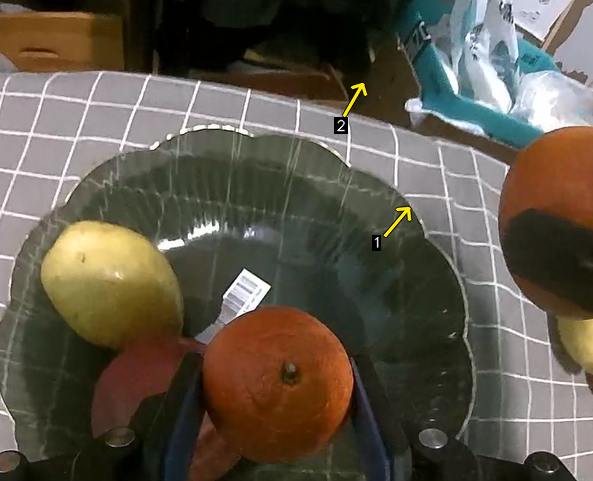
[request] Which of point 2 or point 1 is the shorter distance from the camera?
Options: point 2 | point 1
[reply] point 1
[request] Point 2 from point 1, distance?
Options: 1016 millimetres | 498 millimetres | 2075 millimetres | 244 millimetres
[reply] 498 millimetres
